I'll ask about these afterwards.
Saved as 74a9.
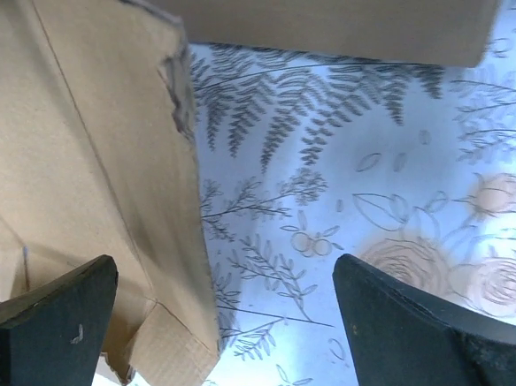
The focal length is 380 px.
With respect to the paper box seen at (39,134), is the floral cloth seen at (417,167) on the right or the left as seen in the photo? right
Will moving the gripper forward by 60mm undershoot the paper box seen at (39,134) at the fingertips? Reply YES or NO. NO
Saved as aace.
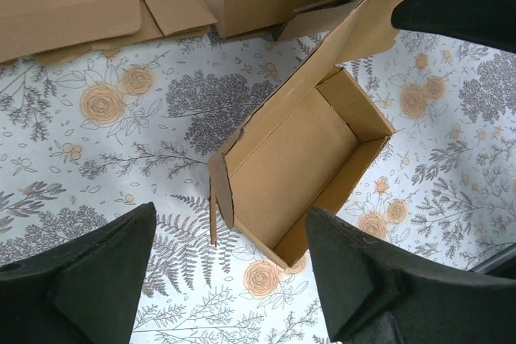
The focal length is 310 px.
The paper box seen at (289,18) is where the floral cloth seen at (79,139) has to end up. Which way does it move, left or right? right
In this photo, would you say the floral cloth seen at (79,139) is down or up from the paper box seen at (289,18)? down
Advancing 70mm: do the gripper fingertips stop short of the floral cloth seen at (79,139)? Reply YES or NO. YES
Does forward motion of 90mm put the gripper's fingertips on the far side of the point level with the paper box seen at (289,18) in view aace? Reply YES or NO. NO
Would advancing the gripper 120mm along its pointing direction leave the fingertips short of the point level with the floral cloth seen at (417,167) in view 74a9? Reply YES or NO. NO
